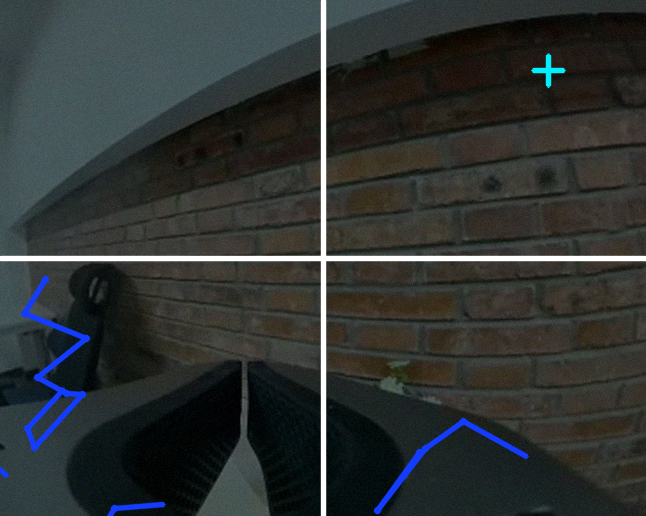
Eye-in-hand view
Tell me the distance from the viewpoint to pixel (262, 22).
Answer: 31.7 cm
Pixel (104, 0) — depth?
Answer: 45.9 cm
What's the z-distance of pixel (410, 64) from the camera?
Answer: 38.8 cm
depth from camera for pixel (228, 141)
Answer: 53.6 cm
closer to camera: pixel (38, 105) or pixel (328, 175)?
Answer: pixel (328, 175)
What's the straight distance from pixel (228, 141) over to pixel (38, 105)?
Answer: 134.3 cm
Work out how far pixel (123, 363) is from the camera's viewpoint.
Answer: 83.5 cm
